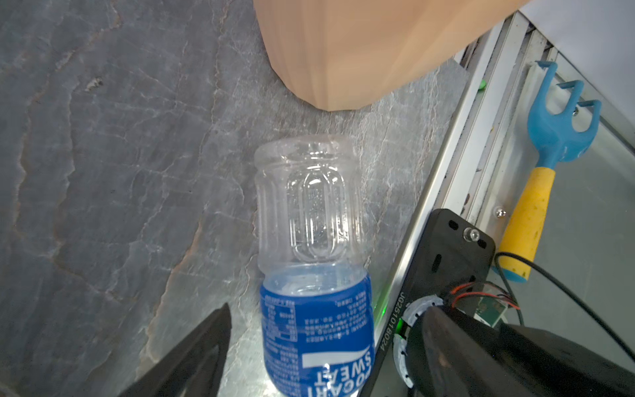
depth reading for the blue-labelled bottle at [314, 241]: 11 cm
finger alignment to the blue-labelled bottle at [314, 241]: 0 cm to the left and 2 cm up
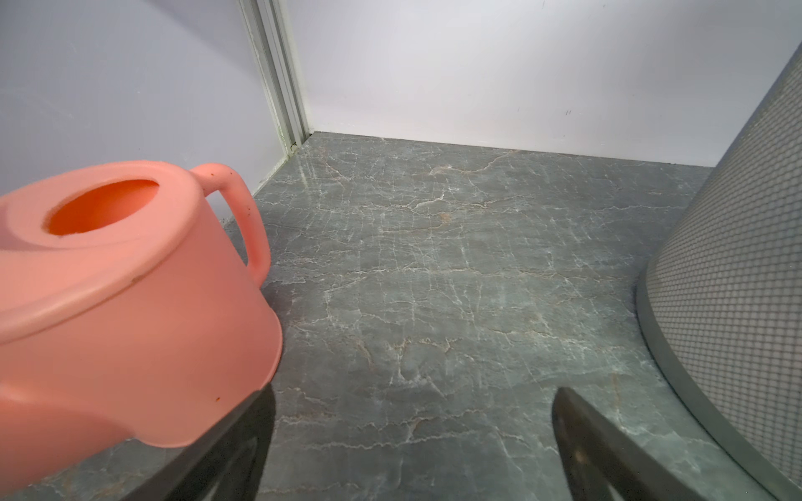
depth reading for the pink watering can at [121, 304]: 10 cm
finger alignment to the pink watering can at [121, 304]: 10 cm to the left and 3 cm up
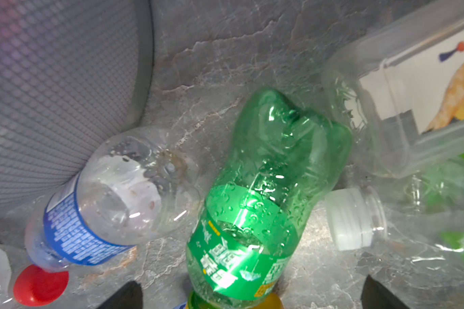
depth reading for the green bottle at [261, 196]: 11 cm
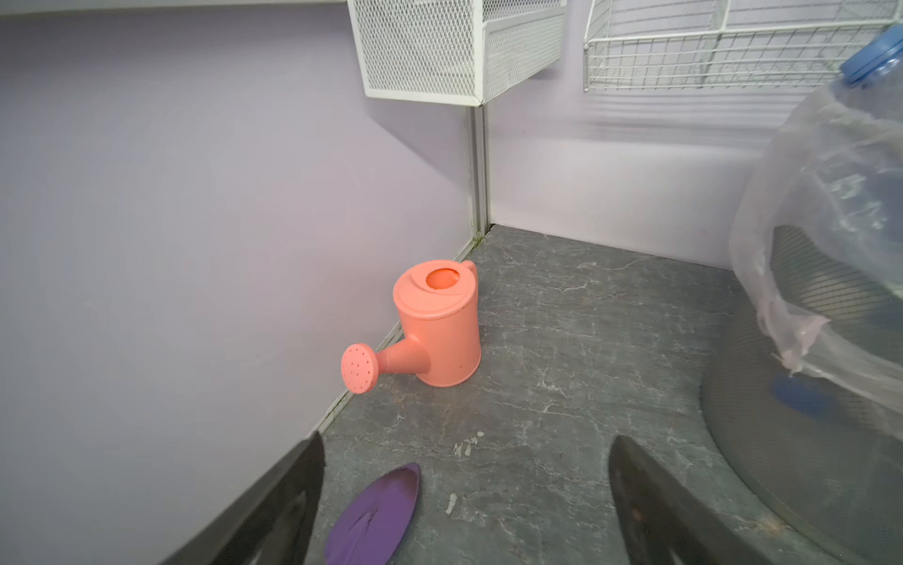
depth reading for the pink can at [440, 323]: 34 cm
